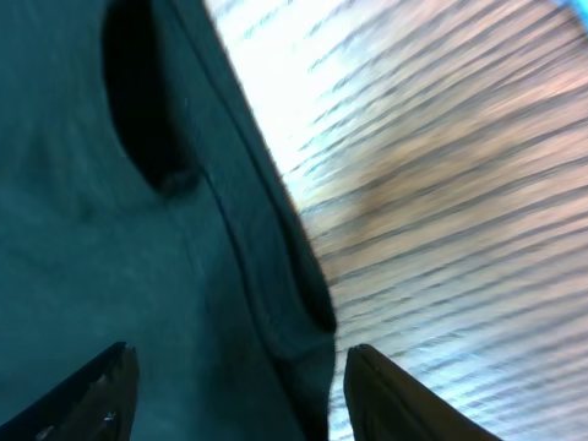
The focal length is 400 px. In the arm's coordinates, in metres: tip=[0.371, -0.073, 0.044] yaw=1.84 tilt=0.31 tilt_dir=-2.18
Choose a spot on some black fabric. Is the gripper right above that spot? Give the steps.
Black fabric: pixel (54, 240)
Going straight down, the gripper lands at: (268, 289)
Gap right in the picture ≈ -0.089 m
Gap up in the picture ≈ 0.013 m
Picture right, in the arm's axes = (cos(yaw), sin(yaw)) = (cos(1.84), sin(1.84)) = (-0.266, 0.964)
Picture up, in the arm's axes = (-sin(yaw), cos(yaw)) = (-0.964, -0.266)
Move = gap right × picture right + gap up × picture up = -0.089 × (-0.266, 0.964) + 0.013 × (-0.964, -0.266) = (0.011, -0.089) m
New position = tip + move = (0.371, -0.073) + (0.011, -0.089) = (0.382, -0.162) m
Distance to move = √(0.011² + (-0.089)²) = 0.090 m
Lined up (within 0.02 m)? 0.090 ≥ 0.02, so no
